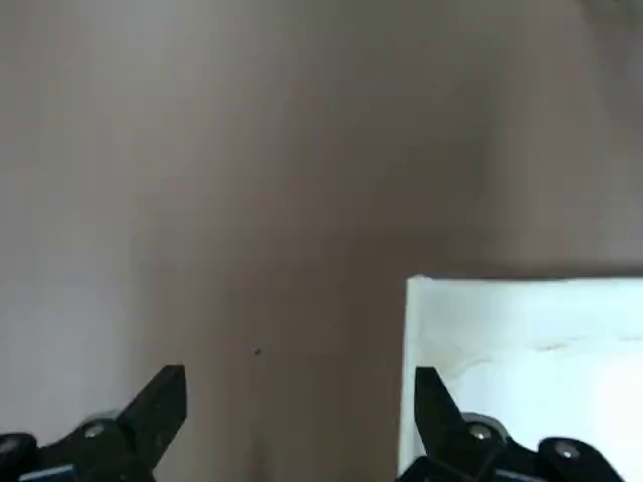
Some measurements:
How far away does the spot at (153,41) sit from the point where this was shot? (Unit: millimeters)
233 millimeters
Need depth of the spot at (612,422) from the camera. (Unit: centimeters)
27.9 centimeters
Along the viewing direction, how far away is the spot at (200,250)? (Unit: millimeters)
236 millimeters
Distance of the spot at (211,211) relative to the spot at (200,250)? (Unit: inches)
1.0 inches
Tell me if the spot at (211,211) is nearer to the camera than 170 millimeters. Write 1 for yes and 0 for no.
0
